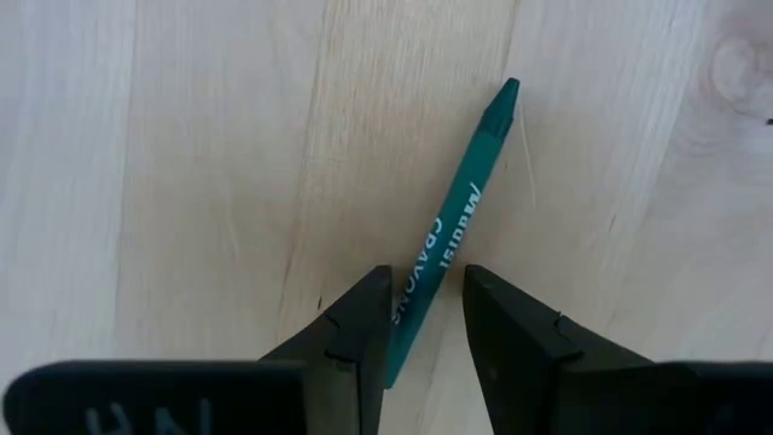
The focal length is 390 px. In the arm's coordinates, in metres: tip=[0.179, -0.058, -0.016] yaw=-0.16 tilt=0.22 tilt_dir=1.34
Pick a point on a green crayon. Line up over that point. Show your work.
Green crayon: at (449, 224)
Going straight down, the gripper lands at: (426, 289)
Error right in the image ≈ 0.006 m
Error up in the image ≈ 0.019 m
Image right, in the arm's axes = (cos(yaw), sin(yaw)) = (cos(-0.16), sin(-0.16)) = (0.987, -0.159)
Image up, in the arm's axes = (-sin(yaw), cos(yaw)) = (0.159, 0.987)
Move = error right * image right + error up * image up = 0.006 * (0.987, -0.159) + 0.019 * (0.159, 0.987) = (0.009, 0.018) m
Goal = tip + move = (0.179, -0.058) + (0.009, 0.018) = (0.188, -0.040) m
Distance to move = sqrt(0.009^2 + 0.018^2) = 0.02012 m
Lined up before moving (within 0.02 m)? 0.02012 >= 0.02, so no
